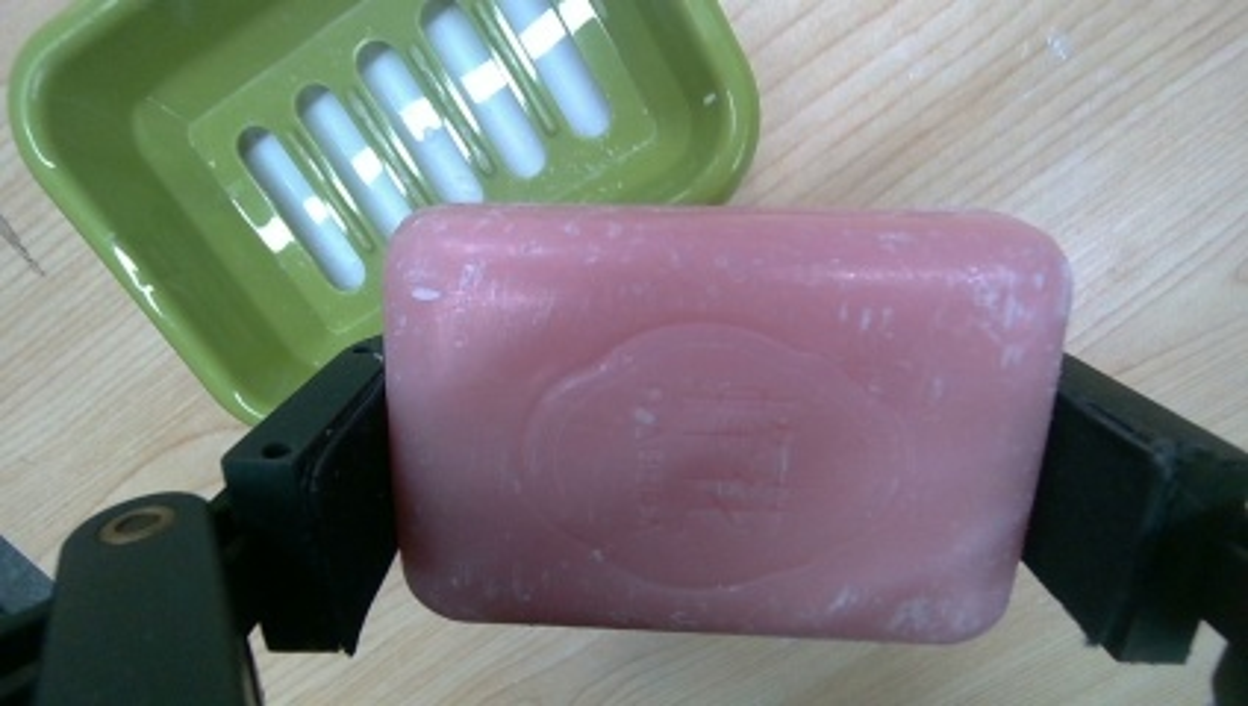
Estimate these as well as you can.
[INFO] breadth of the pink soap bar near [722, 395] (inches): 2.0
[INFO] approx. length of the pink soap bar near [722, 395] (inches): 2.9
